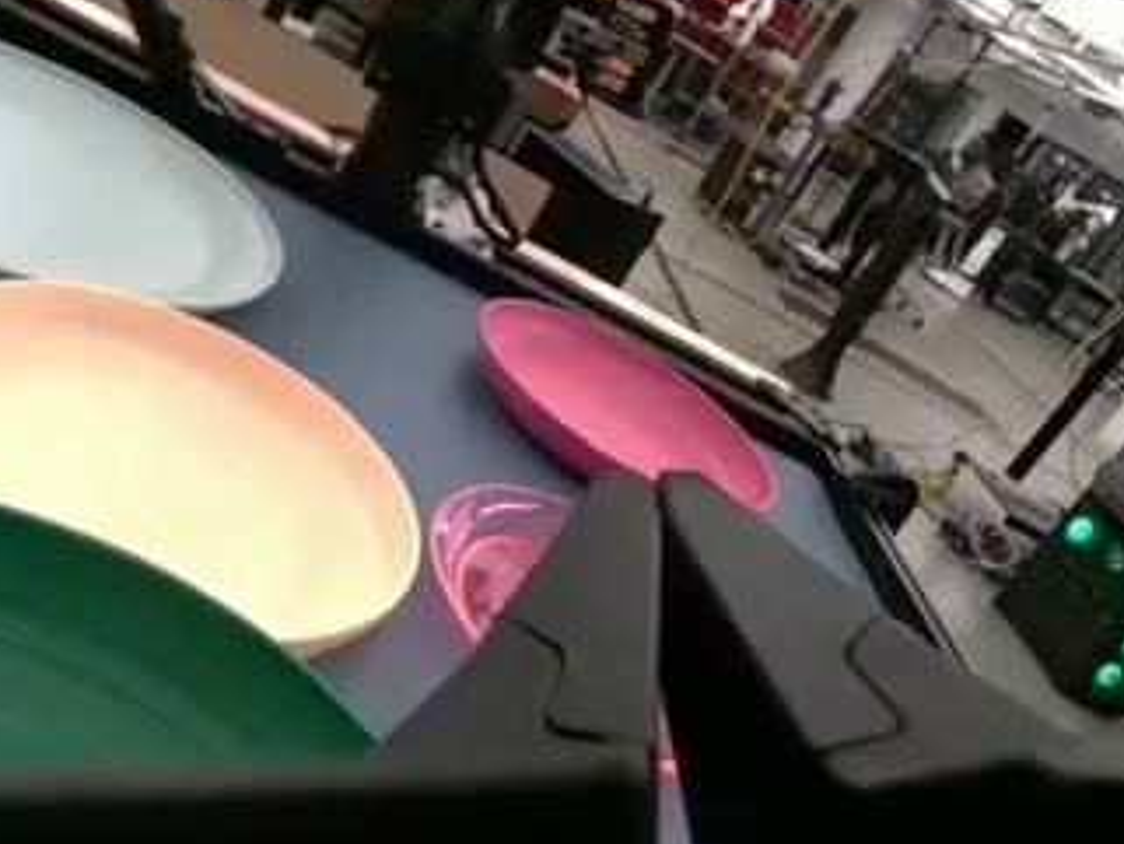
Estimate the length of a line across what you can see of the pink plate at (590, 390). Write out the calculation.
Actual size: about 19.2 cm
Edges: (481, 323), (761, 510)
Size in pixels = sqrt((761 - 481)^2 + (510 - 323)^2) = 337 px
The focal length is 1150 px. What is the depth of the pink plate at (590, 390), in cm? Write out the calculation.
Distance from the camera = focal length * actual size / size in pixels = 1150 * 19.2 / 337 = 65.5 cm
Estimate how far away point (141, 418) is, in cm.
40.7
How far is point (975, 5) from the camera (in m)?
4.41
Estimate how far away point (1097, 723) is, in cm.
306.7
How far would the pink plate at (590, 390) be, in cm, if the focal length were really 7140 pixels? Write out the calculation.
Distance from the camera = focal length * actual size / size in pixels = 7140 * 19.2 / 337 = 406.8 cm
